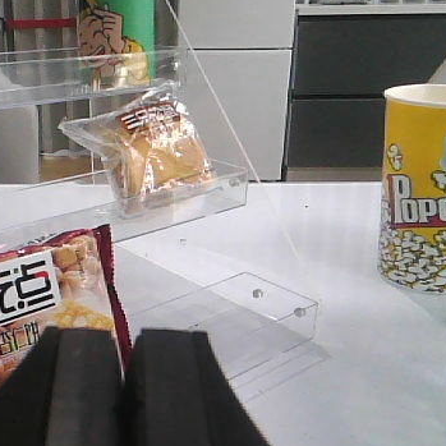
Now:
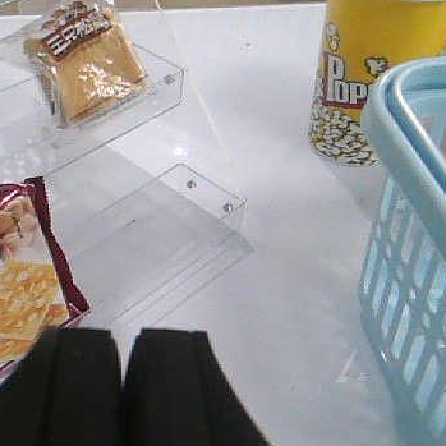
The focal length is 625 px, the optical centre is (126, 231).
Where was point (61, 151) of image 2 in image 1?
[128, 224]
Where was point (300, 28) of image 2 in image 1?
[356, 198]
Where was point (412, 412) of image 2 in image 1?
out of view
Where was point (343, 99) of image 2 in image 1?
[412, 218]
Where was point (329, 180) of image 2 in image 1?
[407, 304]
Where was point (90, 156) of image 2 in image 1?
[150, 278]
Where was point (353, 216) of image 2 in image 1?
[440, 333]
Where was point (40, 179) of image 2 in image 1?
[106, 227]
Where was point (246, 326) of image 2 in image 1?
[330, 423]
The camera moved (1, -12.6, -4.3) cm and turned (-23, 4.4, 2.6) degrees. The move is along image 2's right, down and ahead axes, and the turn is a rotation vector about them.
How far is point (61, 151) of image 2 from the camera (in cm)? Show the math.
Same point in image 1: (128, 224)
Lens distortion: small
With the camera's turn undone = (128, 224) rotated by (23, -4.4, -2.6) degrees = (71, -42)
Parallax in y = -42 − 151 = -193 px
Pixels from centre = -42 − 231 = -273 px
Depth = (focal length × move down − pixels from centre × move ahead) / parallax = (625 × (-12.6) − (-273) × (-4.3)) / (-193) = (-7875 − 1173.9) / (-193) = -9048.9 / (-193) = 46.9 cm
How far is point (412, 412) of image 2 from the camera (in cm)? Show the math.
Same point in image 1: out of view, so can't triangulate
Depth by eye ≈ 41.1 cm
